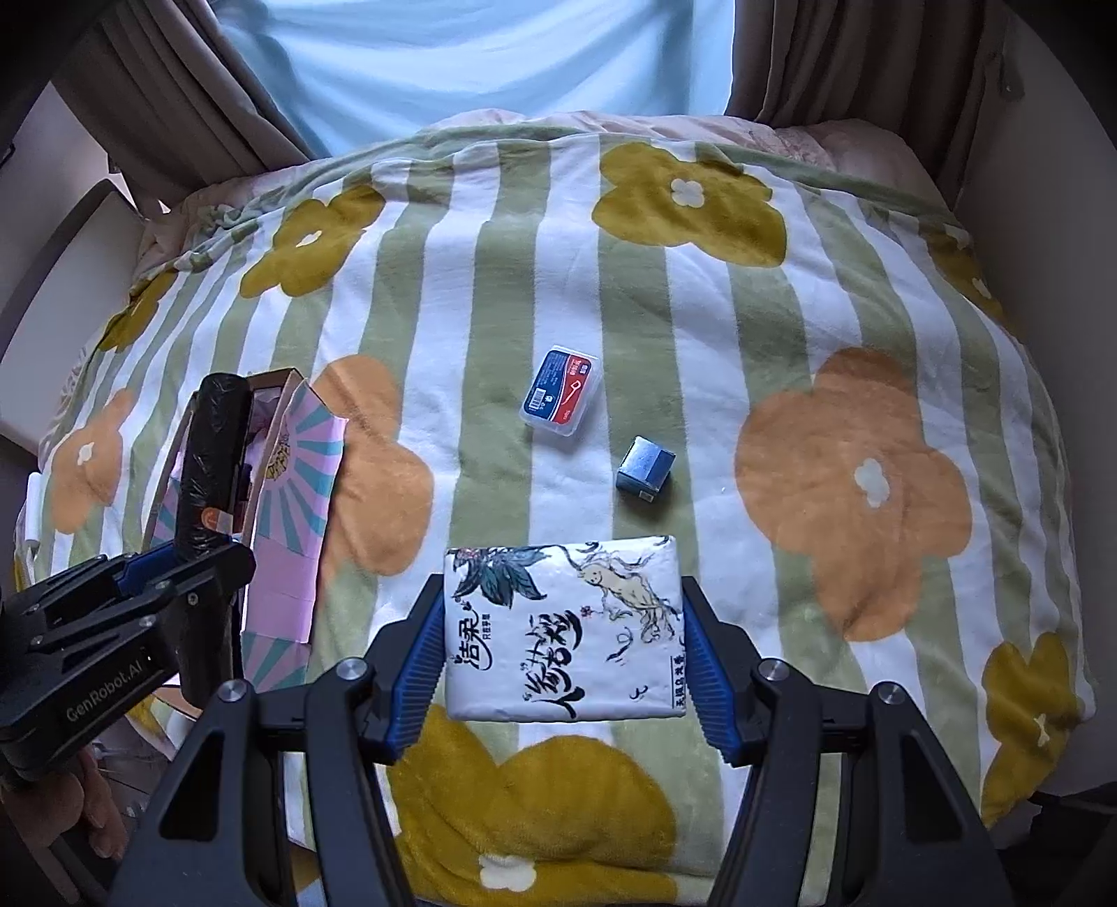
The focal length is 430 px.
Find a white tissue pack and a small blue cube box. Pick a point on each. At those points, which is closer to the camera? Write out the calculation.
White tissue pack: pixel (562, 628), depth ~ 10.0 cm
Small blue cube box: pixel (646, 469), depth ~ 34.4 cm
Compare the depths: 10.0 < 34.4
Closer: white tissue pack
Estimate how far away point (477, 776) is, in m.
0.253
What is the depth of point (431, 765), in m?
0.262
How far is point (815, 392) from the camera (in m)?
0.363
